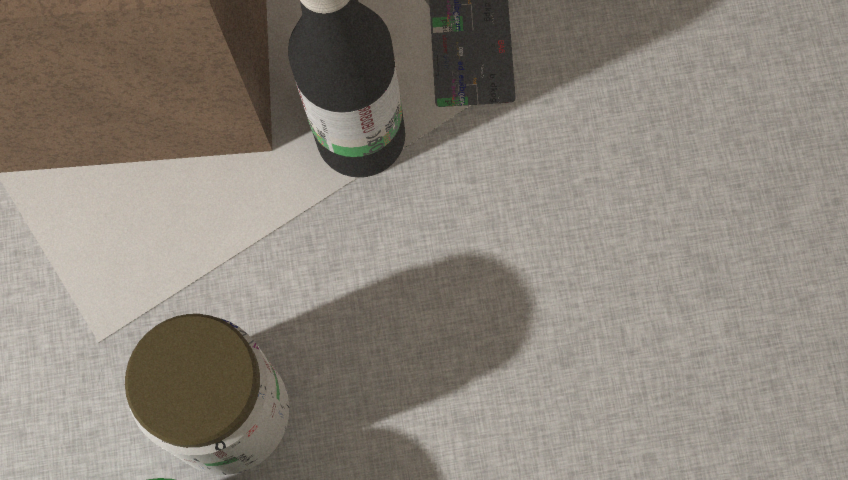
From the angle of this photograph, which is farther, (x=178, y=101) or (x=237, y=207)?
(x=237, y=207)

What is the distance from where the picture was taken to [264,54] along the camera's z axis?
2.989 feet

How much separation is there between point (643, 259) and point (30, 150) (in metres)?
0.40

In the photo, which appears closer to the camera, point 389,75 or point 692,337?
point 389,75

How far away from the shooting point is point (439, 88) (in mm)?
920

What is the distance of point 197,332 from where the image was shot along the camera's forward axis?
29.97 inches

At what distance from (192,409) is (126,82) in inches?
7.65

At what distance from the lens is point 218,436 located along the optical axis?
746mm

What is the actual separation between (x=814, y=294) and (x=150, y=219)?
1.423 ft

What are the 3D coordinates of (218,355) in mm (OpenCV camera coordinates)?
(-114, 64, 757)

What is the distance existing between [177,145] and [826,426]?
449 millimetres

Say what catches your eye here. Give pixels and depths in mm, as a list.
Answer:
- jar [206,394]: 751 mm

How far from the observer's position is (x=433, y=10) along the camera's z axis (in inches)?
36.87

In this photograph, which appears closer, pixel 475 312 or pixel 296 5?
pixel 475 312

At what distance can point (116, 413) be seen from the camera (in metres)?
0.87

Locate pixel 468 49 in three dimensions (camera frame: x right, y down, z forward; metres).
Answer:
(0.030, -0.129, 0.927)

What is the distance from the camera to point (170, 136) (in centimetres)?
87.5

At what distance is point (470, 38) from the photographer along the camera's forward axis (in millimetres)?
929
